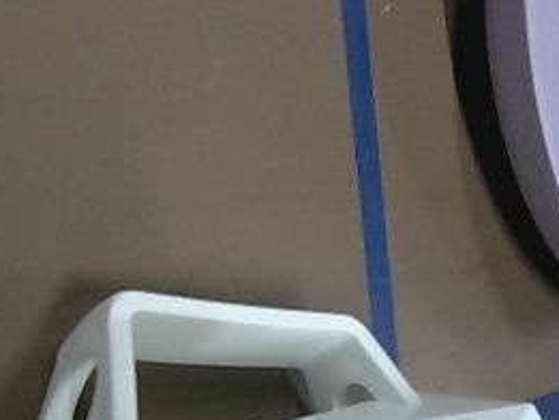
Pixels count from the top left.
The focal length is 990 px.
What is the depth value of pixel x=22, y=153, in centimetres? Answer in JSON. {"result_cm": 18.5}
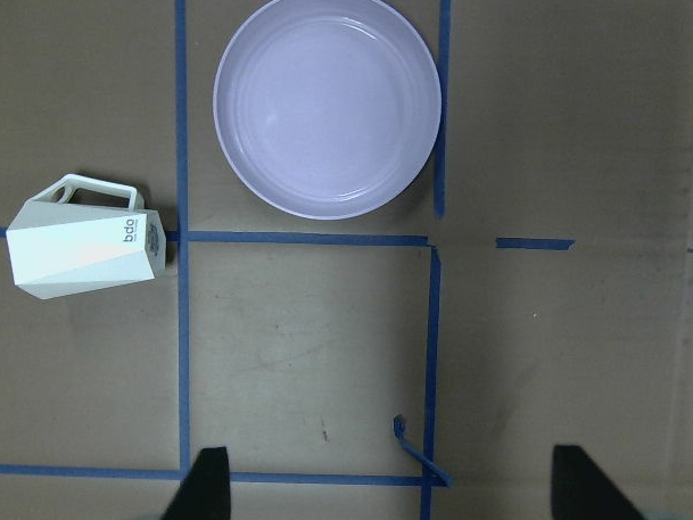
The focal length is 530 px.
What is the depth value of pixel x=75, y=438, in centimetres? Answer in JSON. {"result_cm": 52.3}
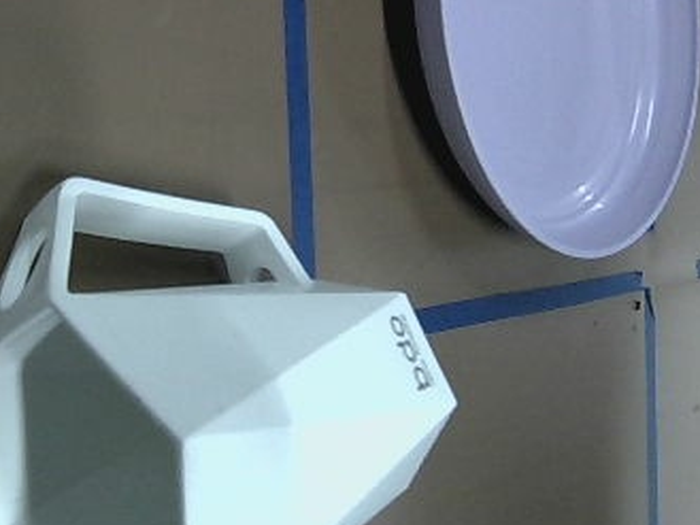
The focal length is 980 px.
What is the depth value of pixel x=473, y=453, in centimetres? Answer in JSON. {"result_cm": 38.6}
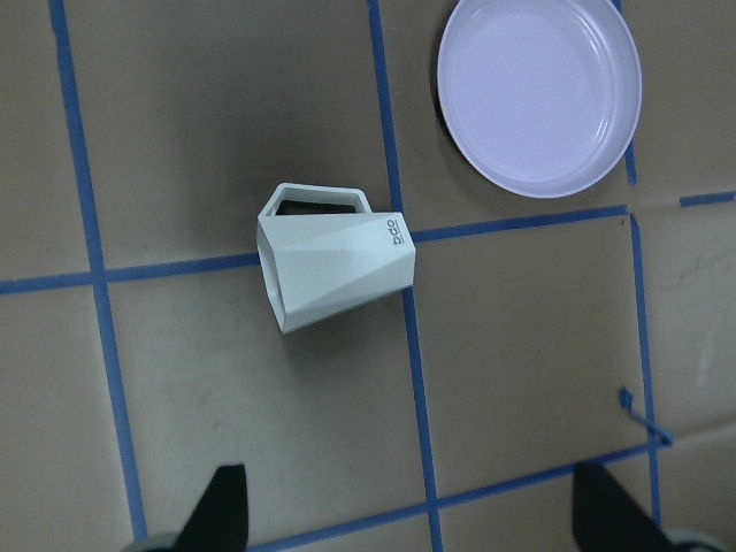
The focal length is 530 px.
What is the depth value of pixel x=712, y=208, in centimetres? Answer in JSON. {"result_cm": 54.3}
